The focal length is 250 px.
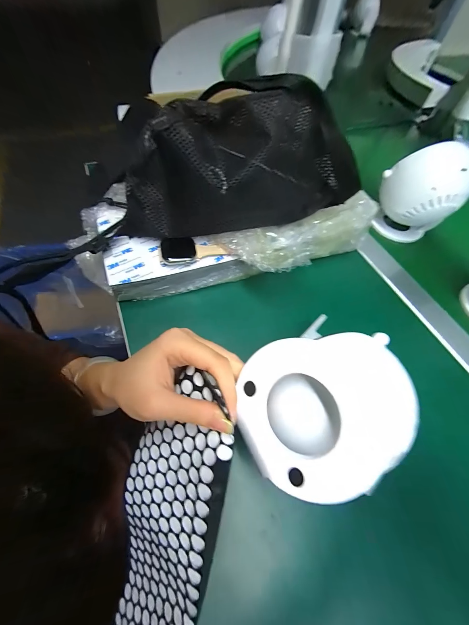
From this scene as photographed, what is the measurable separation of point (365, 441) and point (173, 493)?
0.432 ft

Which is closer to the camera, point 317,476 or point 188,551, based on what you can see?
point 317,476

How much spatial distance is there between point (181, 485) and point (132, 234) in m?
0.265

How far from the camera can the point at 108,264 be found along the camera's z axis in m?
0.281

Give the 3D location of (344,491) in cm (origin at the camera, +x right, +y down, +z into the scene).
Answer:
(5.5, 9.0, 12.7)

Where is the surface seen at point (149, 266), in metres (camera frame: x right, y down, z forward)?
(-0.099, -0.053, 0.286)

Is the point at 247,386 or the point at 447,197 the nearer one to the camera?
the point at 247,386

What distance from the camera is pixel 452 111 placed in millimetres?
592

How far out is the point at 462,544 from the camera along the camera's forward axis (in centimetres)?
23.1

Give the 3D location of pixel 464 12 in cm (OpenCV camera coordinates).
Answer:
(95.0, -124.2, 105.6)

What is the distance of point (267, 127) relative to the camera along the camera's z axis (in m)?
0.248

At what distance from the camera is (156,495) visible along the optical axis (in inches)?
7.05

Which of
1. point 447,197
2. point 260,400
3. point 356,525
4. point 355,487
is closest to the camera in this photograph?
point 355,487

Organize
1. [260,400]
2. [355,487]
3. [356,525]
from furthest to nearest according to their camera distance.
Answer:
[356,525] > [260,400] > [355,487]

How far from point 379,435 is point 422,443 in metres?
0.206

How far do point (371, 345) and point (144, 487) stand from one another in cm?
19.7

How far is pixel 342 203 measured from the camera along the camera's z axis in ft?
1.060

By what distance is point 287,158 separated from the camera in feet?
0.897

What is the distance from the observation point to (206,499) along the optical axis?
0.159 metres

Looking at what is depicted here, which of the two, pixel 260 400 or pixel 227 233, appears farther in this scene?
pixel 227 233

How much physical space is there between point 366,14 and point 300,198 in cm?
149.4

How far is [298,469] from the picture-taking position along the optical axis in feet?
0.457

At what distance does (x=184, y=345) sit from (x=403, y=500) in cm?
30.1
